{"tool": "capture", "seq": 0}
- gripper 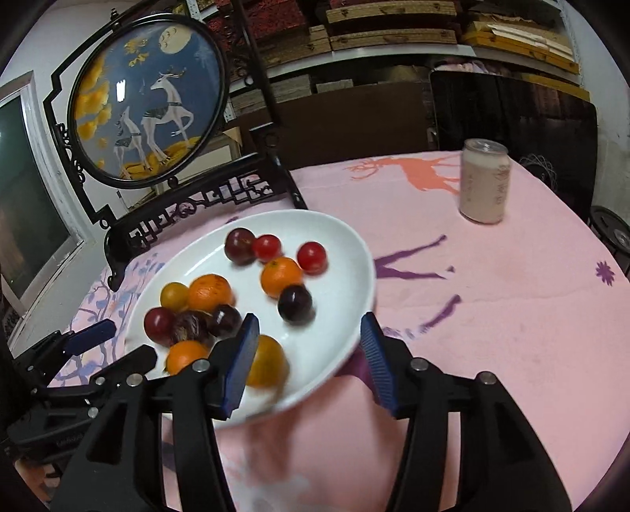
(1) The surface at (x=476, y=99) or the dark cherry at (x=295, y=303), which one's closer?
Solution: the dark cherry at (x=295, y=303)
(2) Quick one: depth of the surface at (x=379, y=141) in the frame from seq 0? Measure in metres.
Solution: 0.902 m
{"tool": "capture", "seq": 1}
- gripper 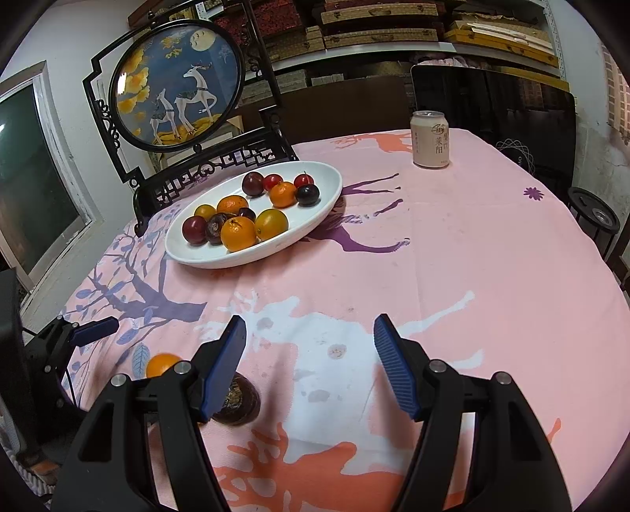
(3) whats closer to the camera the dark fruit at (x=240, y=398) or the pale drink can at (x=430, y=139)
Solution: the dark fruit
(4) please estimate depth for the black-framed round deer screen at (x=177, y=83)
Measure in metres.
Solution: 0.340 m
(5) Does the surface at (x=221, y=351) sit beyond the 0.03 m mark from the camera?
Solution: yep
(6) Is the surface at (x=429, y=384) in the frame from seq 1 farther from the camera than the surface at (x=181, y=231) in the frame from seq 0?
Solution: nope
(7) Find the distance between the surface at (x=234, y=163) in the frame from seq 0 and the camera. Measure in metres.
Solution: 0.353 m
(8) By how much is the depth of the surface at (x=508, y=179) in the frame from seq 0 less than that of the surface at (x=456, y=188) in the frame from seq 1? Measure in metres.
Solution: 0.085 m
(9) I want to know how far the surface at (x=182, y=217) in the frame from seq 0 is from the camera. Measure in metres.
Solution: 0.379 m
